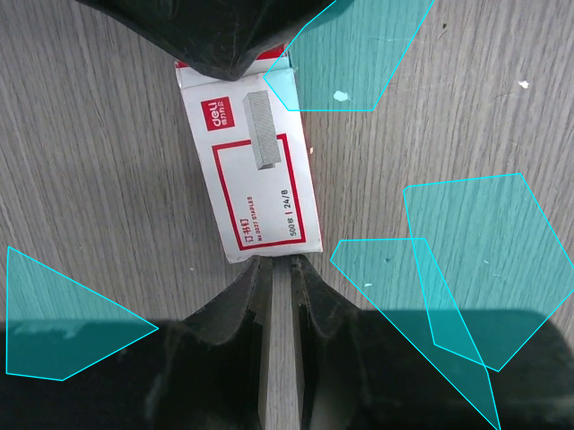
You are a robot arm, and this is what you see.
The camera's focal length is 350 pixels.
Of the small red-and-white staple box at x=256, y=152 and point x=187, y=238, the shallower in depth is the small red-and-white staple box at x=256, y=152.
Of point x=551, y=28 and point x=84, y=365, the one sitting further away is point x=551, y=28.
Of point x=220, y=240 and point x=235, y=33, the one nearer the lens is point x=235, y=33.
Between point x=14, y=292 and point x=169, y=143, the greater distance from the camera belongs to point x=14, y=292.
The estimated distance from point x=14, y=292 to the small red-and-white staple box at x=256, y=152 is 143 mm.
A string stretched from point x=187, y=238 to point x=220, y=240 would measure 14 mm.
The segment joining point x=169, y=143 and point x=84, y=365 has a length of 115 mm.
